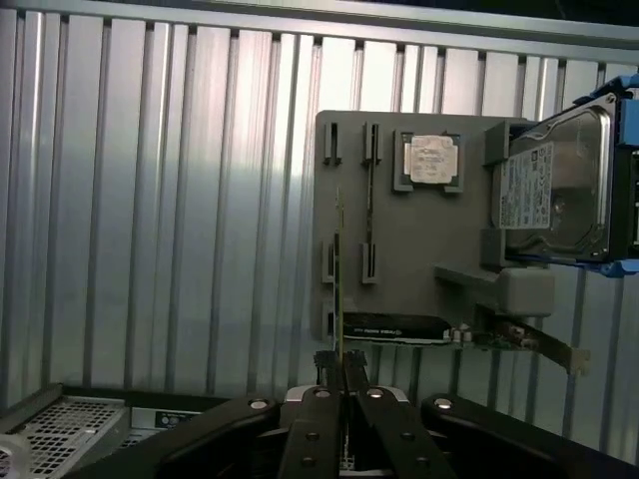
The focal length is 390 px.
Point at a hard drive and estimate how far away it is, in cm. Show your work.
Location: (564, 189)
Endpoints: (564, 111), (566, 260)
Apparent size = sqrt((566 - 564)**2 + (260 - 111)**2) = 149 px
Real size ~ 10.4 cm
Depth = focal length * real size / apparent size = 390 * 10.4 / 149 = 27.2 cm
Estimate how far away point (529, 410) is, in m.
0.388
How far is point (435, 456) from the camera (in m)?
0.076
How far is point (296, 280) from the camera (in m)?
0.376
